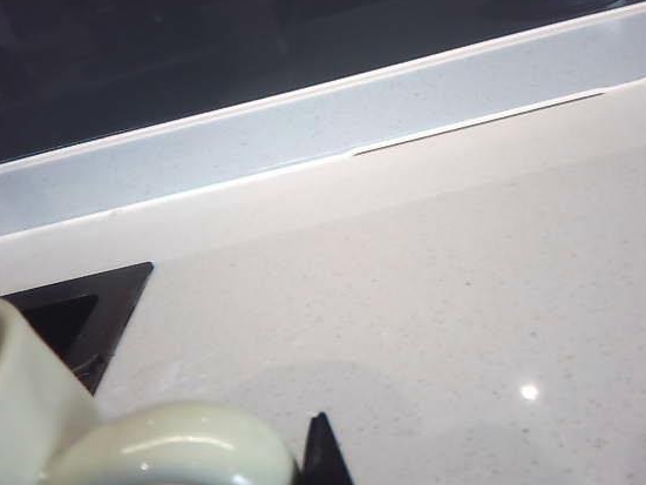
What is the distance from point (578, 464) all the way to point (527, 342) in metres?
0.054

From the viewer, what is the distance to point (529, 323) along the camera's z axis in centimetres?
21.1

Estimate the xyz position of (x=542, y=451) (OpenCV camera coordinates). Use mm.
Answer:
(67, 63, 163)

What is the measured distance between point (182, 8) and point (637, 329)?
0.347 meters

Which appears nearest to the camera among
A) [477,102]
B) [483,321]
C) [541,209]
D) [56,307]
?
[483,321]

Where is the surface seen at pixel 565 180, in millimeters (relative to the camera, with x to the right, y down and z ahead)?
(139, -36, 302)

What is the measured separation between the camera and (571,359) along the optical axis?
190 millimetres

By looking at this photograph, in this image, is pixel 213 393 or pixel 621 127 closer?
pixel 213 393

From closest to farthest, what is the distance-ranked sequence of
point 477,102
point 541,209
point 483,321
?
point 483,321
point 541,209
point 477,102

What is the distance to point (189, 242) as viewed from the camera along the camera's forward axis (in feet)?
1.150

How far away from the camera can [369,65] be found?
15.72 inches

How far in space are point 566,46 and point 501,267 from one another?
0.707ft

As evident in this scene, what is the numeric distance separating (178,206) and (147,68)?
104 mm

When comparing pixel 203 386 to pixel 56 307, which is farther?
pixel 56 307

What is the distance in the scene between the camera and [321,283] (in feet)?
0.892

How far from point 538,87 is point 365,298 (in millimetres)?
239

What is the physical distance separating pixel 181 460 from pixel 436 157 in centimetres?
32.4

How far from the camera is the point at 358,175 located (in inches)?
14.86

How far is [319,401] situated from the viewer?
0.203 metres

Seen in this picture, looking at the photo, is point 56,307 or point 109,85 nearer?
point 56,307

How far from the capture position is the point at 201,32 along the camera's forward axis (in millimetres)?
388

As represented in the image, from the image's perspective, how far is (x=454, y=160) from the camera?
0.363 meters

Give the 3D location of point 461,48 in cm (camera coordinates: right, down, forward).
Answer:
(10.1, -14.1, 38.5)
